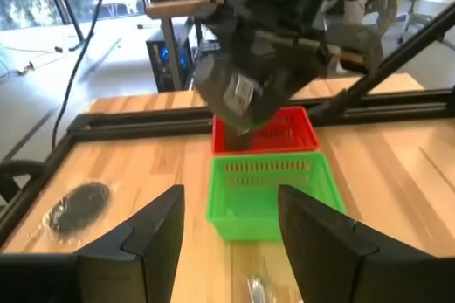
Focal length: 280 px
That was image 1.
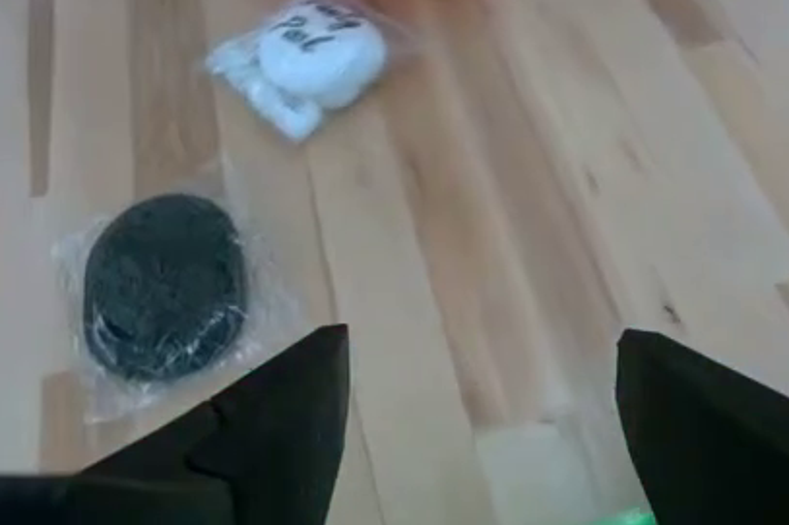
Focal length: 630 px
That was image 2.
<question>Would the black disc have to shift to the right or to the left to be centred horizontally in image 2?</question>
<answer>right</answer>
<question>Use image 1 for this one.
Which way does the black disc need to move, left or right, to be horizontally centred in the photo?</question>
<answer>right</answer>
